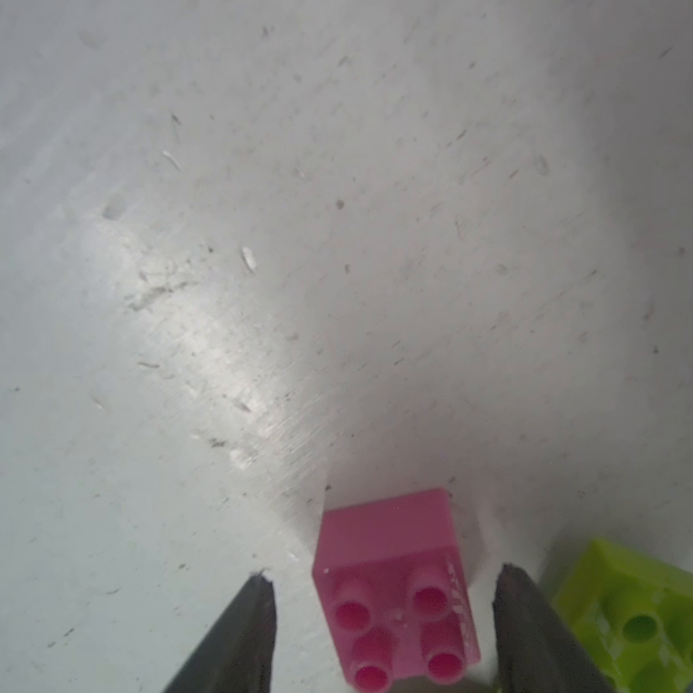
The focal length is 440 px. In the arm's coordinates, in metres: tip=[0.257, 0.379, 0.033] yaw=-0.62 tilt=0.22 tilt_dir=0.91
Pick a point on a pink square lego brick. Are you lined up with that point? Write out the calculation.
Pink square lego brick: pixel (396, 599)
Going straight down, the gripper lands at: (359, 588)
Gap right in the picture ~ 0.008 m
Gap up in the picture ~ -0.002 m
Picture right, in the arm's axes = (cos(yaw), sin(yaw)) = (cos(-0.62), sin(-0.62)) = (0.814, -0.581)
Picture up, in the arm's axes = (-sin(yaw), cos(yaw)) = (0.581, 0.814)
Move = gap right * picture right + gap up * picture up = 0.008 * (0.814, -0.581) + (-0.002) * (0.581, 0.814) = (0.005, -0.006) m
Goal = tip + move = (0.257, 0.379) + (0.005, -0.006) = (0.262, 0.373) m
Length of the move = sqrt(0.005**2 + (-0.006)**2) = 0.008 m
Lined up (within 0.02 m)? 0.008 < 0.02, so yes
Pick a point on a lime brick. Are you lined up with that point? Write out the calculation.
Lime brick: pixel (647, 617)
Going straight down, the gripper lands at: (359, 588)
Gap right in the picture ~ 0.062 m
Gap up in the picture ~ -0.006 m
Picture right, in the arm's axes = (cos(yaw), sin(yaw)) = (cos(-0.62), sin(-0.62)) = (0.814, -0.581)
Picture up, in the arm's axes = (-sin(yaw), cos(yaw)) = (0.581, 0.814)
Move = gap right * picture right + gap up * picture up = 0.062 * (0.814, -0.581) + (-0.006) * (0.581, 0.814) = (0.047, -0.041) m
Goal = tip + move = (0.257, 0.379) + (0.047, -0.041) = (0.304, 0.338) m
Length of the move = sqrt(0.047**2 + (-0.041)**2) = 0.062 m
Lined up (within 0.02 m)? 0.062 >= 0.02, so no
